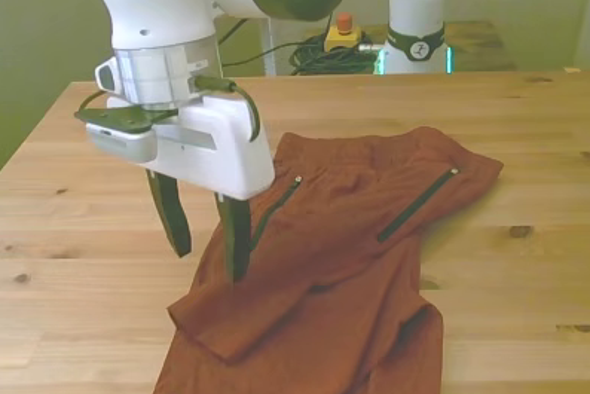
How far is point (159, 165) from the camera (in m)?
0.543
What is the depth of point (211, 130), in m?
0.465
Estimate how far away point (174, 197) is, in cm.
58.4
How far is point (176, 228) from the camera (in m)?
0.591
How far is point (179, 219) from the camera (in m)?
0.592
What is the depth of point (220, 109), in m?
0.462
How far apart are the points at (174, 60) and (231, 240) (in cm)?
16.6
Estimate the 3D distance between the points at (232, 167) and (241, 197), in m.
0.027
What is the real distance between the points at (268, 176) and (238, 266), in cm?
11.3
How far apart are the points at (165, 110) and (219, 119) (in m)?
0.066
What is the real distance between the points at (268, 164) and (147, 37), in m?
0.138
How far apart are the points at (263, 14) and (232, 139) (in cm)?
12.1
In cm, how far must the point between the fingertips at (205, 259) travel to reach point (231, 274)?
4.9
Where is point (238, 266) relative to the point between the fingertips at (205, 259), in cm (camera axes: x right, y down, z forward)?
3.7, -0.1, -3.3
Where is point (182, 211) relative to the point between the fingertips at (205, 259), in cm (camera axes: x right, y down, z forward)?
-2.8, -4.3, 1.9
